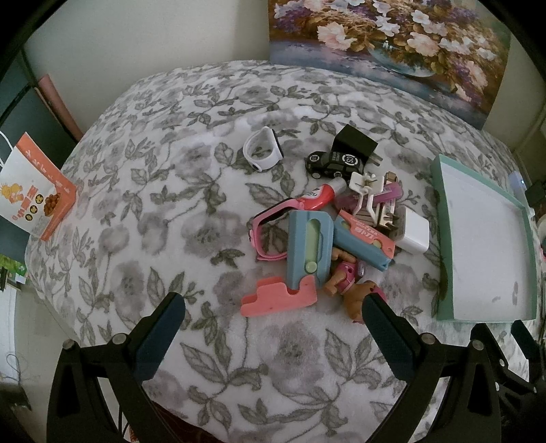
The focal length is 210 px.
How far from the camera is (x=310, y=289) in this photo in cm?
17.6

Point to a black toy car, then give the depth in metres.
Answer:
[334,162], 0.222 metres

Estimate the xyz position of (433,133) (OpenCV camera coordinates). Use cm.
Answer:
(30.6, -19.2, 27.4)

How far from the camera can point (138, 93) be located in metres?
0.416

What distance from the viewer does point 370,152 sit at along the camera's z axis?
22.8cm

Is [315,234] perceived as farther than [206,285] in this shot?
No

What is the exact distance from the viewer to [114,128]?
0.350 meters

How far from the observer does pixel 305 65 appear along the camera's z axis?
369mm

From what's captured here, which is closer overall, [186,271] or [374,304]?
[374,304]

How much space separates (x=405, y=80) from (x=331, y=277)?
481mm

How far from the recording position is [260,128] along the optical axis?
28.6cm

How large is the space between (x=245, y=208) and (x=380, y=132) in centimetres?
24.3

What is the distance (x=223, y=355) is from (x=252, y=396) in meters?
0.051

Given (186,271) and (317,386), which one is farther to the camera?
(186,271)

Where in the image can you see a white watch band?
(262, 149)

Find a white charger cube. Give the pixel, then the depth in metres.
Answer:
(414,231), 0.180 metres

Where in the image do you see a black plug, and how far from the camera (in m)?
[355, 144], 0.231 m

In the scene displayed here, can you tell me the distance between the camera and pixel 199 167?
26.4 cm

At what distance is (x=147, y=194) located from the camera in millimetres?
255

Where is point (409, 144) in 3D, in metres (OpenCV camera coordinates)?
(0.219, -0.143, 0.259)

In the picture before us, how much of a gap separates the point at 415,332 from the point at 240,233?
0.189 m
